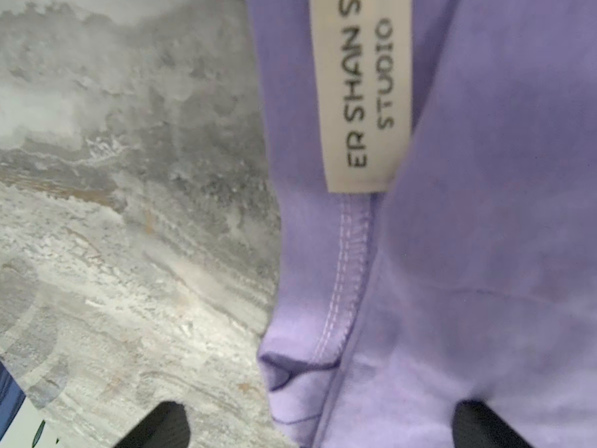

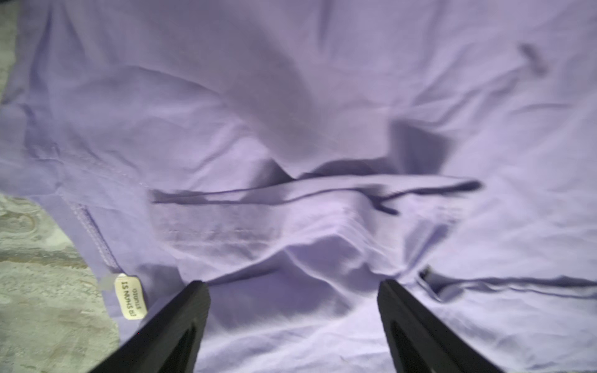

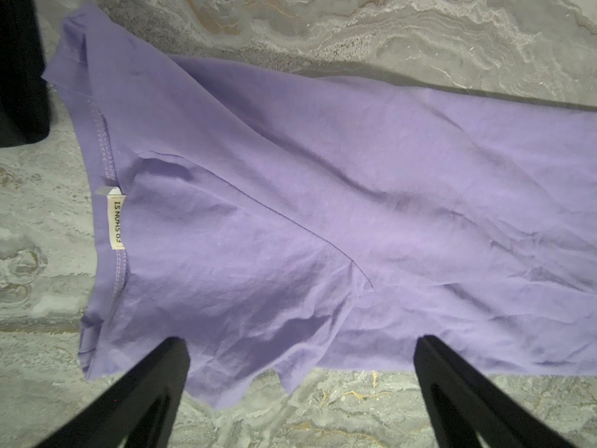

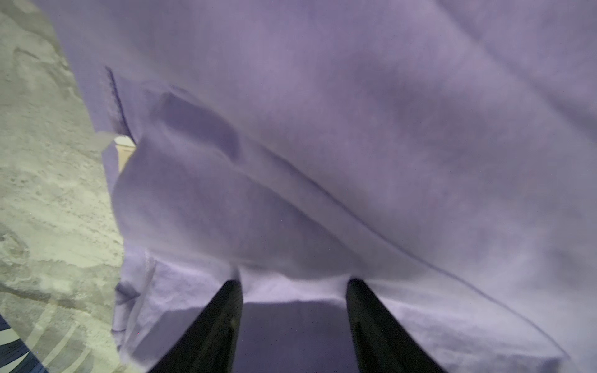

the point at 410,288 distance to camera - 94 millimetres.
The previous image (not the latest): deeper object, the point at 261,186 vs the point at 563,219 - The point at 563,219.
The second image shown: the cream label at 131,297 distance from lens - 160 millimetres.
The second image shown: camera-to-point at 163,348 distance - 69 millimetres.
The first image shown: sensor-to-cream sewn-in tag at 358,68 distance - 65 millimetres.
